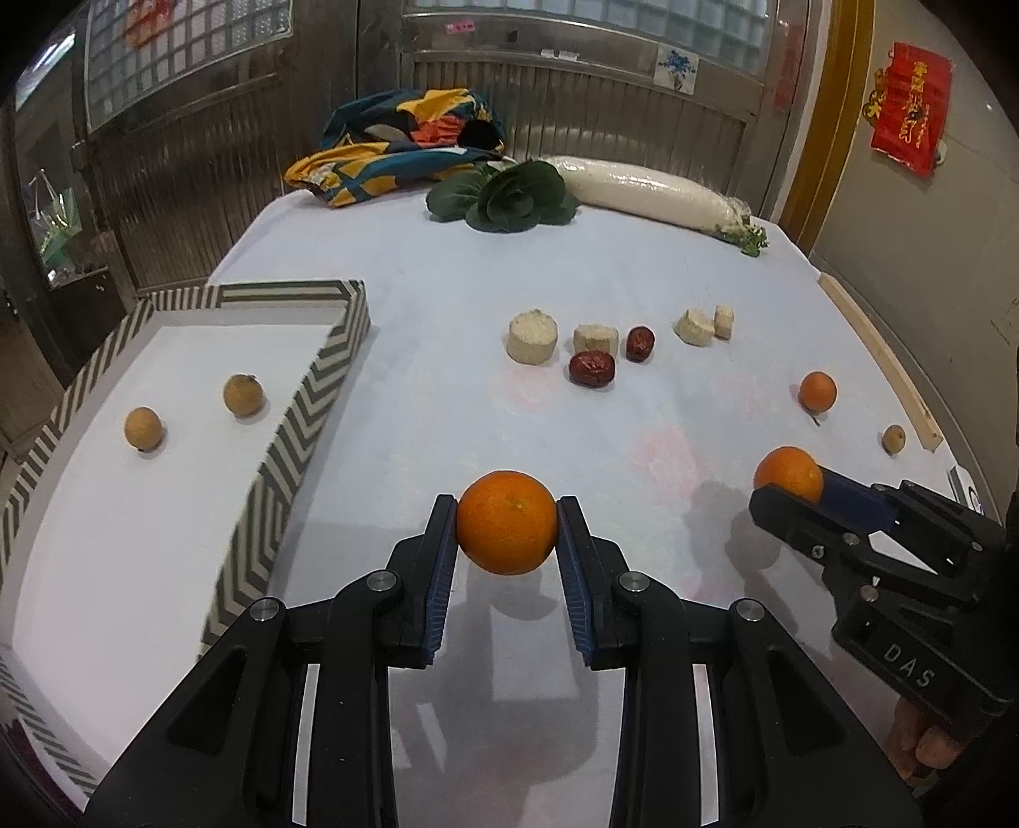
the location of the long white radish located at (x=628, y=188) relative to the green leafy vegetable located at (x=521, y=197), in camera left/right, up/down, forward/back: 0.138 m right, 0.046 m up and 0.032 m forward
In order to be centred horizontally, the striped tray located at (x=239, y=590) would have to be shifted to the right.
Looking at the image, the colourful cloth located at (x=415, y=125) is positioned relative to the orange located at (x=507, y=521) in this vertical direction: up.
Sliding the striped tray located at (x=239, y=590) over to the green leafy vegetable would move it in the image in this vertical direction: up.
